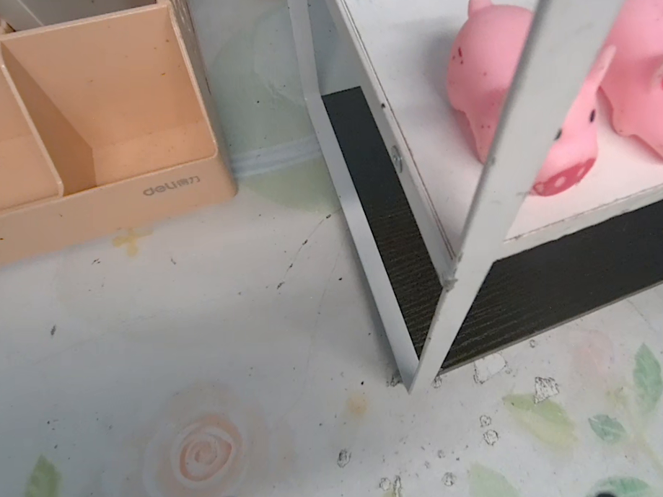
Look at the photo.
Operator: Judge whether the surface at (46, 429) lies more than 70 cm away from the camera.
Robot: nope
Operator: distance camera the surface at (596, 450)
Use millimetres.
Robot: 251 mm
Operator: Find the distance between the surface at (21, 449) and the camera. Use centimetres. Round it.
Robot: 28 cm
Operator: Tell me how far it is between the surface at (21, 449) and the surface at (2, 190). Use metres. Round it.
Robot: 0.13 m
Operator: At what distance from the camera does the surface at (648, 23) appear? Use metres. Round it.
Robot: 0.11 m
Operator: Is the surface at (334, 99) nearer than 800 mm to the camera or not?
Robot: yep
